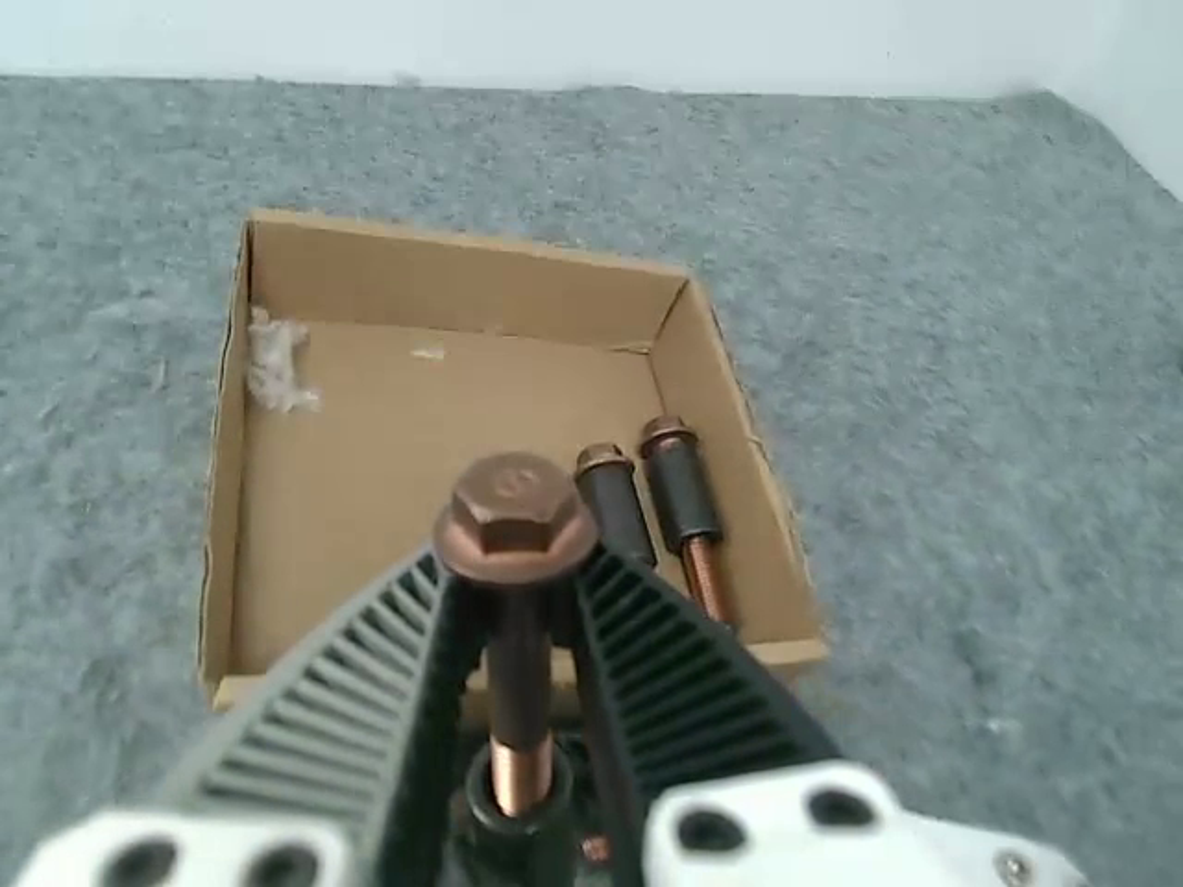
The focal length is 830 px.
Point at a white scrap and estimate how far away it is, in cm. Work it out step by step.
Pixel: (280, 361)
Endpoints: (274, 317), (286, 413)
Span in the image = √((286 − 274)² + (413 − 317)²) = 97 px
Actual span ≈ 3.1 cm
Distance from the camera = focal length × actual span / span in the image = 830 × 3.1 / 97 = 26.5 cm
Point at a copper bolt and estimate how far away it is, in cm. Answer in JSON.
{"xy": [516, 525], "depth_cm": 10.2}
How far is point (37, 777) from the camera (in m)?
0.187
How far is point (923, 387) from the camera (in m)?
0.369
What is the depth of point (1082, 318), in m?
0.444
